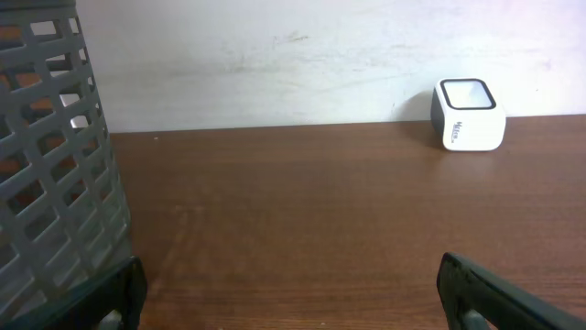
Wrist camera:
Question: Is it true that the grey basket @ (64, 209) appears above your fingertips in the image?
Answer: yes

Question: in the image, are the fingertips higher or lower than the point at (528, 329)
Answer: higher

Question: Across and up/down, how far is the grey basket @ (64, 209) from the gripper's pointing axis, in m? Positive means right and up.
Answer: (-0.175, -0.056)

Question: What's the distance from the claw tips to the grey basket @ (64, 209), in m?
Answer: 0.217

